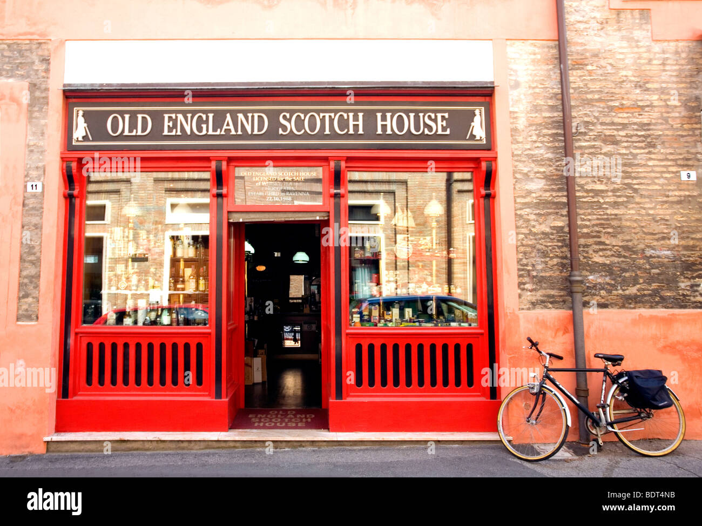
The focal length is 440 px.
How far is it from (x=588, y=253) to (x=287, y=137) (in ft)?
13.8

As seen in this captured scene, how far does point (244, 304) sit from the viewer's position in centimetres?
679

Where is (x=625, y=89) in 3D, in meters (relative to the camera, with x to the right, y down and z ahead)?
(3.62, -2.29, 5.86)

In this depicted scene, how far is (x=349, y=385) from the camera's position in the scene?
572 cm

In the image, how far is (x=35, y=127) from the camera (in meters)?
5.72

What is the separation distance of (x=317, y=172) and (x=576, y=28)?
3.96 metres

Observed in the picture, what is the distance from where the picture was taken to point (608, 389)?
5574mm

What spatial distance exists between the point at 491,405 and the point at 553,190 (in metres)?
2.88

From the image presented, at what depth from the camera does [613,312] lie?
5648 mm

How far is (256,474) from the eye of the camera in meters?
4.68

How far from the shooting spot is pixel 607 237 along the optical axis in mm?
5738

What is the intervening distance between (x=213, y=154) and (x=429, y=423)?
444 centimetres

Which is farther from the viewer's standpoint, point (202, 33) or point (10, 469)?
point (202, 33)

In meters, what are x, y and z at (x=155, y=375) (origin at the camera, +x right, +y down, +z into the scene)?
(-2.52, 1.44, 5.71)

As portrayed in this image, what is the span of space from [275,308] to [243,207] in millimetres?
6261

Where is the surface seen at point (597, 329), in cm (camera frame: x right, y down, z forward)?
(313, 85, 563)

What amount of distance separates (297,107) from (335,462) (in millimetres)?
4449

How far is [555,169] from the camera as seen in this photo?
18.9 feet

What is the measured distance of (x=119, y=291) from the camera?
6027 millimetres
